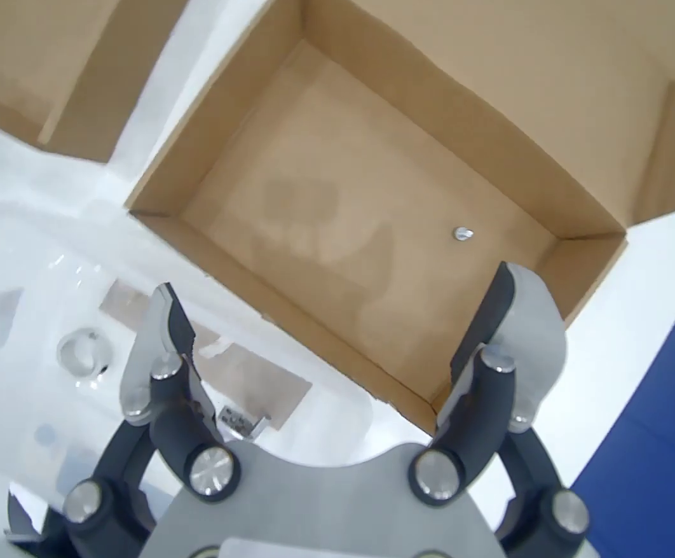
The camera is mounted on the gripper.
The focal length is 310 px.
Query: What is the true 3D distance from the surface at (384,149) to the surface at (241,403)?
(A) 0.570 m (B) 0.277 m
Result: B
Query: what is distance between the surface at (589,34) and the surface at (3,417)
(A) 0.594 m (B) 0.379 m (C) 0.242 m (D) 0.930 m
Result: A
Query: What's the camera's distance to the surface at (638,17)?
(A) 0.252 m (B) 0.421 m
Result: A
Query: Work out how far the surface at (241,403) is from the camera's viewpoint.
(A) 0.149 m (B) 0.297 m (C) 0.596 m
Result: B
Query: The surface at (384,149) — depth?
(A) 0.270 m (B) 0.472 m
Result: A
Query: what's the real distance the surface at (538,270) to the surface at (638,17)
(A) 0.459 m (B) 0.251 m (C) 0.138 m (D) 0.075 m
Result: B
